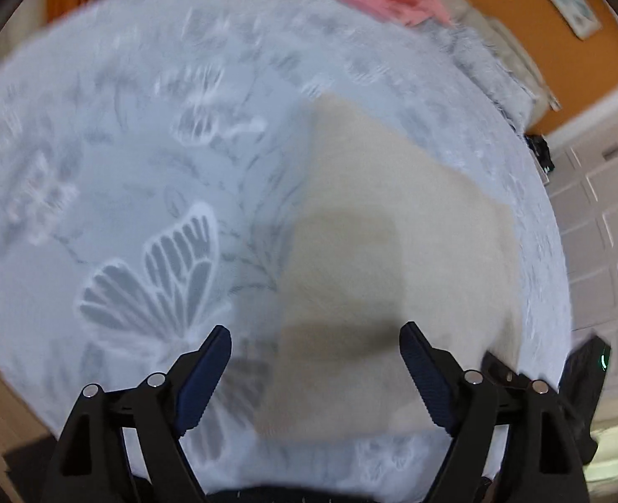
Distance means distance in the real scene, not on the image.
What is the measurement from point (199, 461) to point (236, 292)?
11.3 centimetres

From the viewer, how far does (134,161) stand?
14.8 cm

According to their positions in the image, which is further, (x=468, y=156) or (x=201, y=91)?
(x=468, y=156)

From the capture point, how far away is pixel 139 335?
0.120 m

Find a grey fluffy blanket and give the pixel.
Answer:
(494, 67)

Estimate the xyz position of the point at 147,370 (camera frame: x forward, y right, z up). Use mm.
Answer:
(115, -93, -67)

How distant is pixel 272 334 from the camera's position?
153mm

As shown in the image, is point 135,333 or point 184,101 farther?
point 184,101

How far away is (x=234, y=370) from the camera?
13.7cm

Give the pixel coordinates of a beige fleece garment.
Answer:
(398, 243)

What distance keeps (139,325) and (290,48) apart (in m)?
0.366

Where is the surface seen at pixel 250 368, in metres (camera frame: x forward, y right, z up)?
(0.141, -0.035, -0.069)

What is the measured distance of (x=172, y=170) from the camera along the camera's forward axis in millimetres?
159

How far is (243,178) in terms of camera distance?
180 millimetres

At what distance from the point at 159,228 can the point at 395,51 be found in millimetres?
670

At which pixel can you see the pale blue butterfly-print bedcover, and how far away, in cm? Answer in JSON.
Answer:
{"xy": [125, 171], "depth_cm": 14.3}

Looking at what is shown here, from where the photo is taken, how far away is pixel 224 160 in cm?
17.8

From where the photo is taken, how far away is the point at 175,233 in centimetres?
14.8

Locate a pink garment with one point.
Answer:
[390, 1]

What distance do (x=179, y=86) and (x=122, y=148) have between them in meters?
0.086

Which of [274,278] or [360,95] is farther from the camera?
[360,95]
